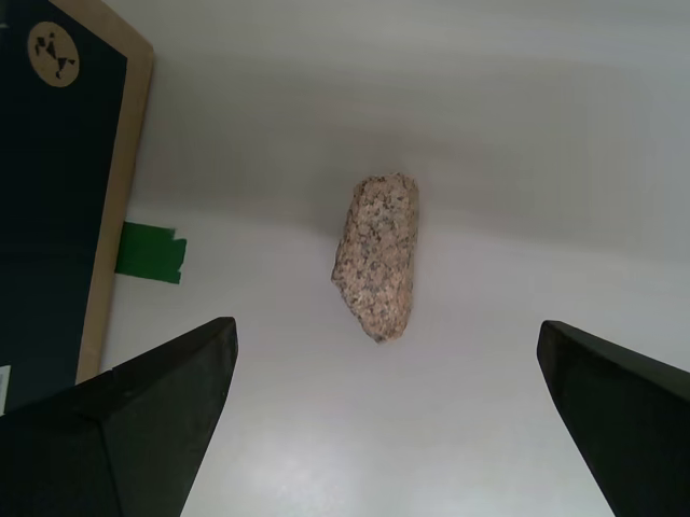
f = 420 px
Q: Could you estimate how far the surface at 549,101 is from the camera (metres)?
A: Approximately 0.183 metres.
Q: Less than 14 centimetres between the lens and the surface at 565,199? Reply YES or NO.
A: NO.
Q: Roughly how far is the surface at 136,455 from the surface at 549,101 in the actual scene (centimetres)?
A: It's about 19.7 centimetres.
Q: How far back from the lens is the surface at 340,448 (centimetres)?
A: Around 19.4 centimetres.
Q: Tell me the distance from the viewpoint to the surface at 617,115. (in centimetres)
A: I'd say 18.0 centimetres.
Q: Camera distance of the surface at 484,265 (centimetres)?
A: Looks like 18.6 centimetres.
